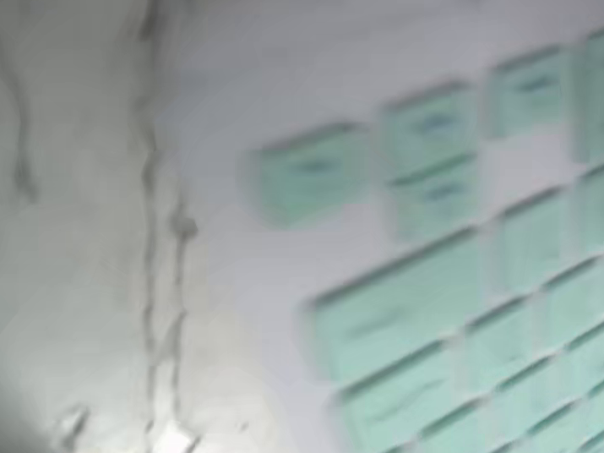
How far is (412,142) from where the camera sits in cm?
7.7

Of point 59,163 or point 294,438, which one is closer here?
point 59,163

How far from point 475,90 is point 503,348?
0.047 m

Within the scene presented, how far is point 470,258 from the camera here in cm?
8.8

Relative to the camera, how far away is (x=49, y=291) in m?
0.071

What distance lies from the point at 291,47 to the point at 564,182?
0.164 ft

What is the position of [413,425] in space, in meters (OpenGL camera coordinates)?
(0.021, -0.034, -0.099)

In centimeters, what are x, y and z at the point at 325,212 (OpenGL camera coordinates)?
(0.4, 0.1, -7.7)

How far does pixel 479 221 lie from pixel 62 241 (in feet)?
0.181

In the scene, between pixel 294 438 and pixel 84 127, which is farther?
pixel 294 438

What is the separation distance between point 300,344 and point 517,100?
0.152ft

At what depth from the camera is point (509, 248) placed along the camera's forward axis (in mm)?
90

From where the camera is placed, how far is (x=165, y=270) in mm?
74

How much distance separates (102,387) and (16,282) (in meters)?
0.016

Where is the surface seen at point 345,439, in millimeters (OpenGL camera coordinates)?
(8, -34, -95)

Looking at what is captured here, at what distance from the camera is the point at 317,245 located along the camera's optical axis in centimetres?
7.9

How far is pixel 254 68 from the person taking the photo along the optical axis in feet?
0.224

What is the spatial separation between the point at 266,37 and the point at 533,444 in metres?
0.096

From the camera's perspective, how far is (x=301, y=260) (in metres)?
0.079

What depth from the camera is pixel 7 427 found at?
0.075 m
